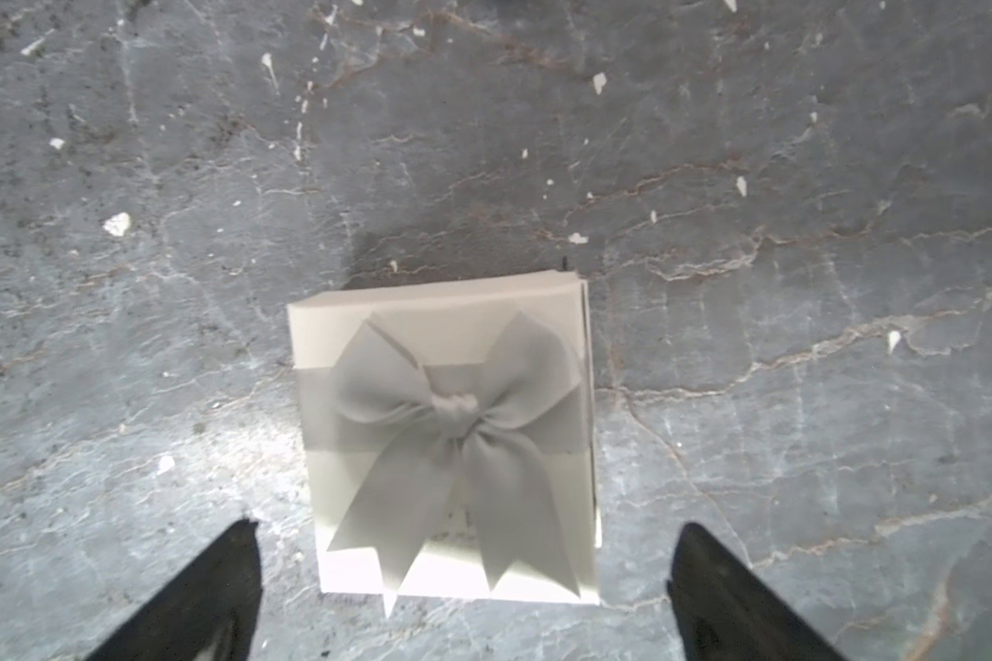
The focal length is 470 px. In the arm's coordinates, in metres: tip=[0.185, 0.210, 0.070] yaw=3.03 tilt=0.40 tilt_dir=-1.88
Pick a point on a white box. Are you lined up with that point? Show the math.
White box: pixel (445, 434)
Spot straight below the gripper: (473, 506)
Offset right in the picture ~ -0.007 m
Offset up in the picture ~ 0.015 m
Picture right, in the arm's axes = (cos(yaw), sin(yaw)) = (cos(3.03), sin(3.03)) = (-0.994, 0.111)
Picture up, in the arm's axes = (-sin(yaw), cos(yaw)) = (-0.111, -0.994)
Move = offset right * picture right + offset up * picture up = -0.007 * (-0.994, 0.111) + 0.015 * (-0.111, -0.994) = (0.005, -0.016) m
New position = tip + move = (0.185, 0.210) + (0.005, -0.016) = (0.190, 0.194) m
Distance to move = sqrt(0.005**2 + (-0.016)**2) = 0.017 m
Lined up (within 0.02 m)? 0.017 < 0.02, so yes
